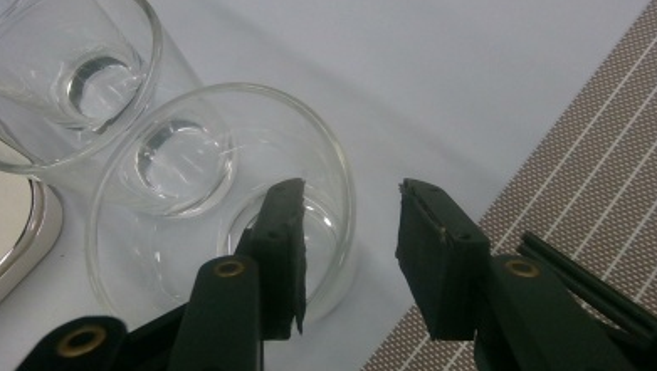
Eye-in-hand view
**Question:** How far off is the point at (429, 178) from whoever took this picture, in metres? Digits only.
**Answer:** 0.174

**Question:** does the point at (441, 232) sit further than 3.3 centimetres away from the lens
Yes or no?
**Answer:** yes

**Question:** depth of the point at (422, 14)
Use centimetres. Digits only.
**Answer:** 20.4

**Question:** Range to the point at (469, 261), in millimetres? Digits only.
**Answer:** 73

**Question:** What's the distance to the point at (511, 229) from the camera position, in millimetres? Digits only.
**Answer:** 161

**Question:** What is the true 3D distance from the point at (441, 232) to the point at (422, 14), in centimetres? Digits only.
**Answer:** 16.7

